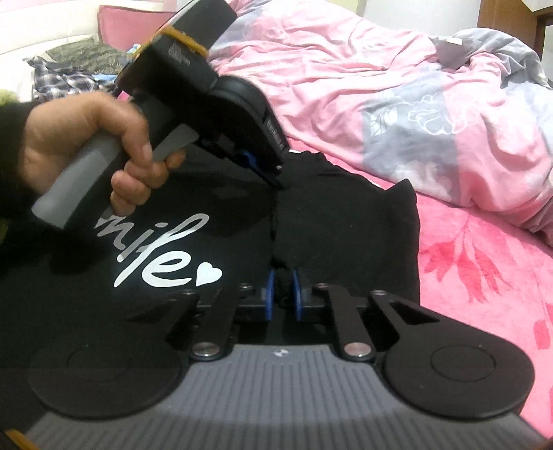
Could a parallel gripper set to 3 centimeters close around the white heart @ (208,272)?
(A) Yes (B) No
(A) Yes
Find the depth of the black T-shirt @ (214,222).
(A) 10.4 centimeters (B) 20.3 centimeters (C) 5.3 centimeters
(B) 20.3 centimeters
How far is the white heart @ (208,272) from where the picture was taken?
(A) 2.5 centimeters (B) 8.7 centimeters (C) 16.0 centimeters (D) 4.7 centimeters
(C) 16.0 centimeters
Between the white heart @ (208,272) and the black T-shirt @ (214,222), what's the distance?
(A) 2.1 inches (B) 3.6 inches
(A) 2.1 inches
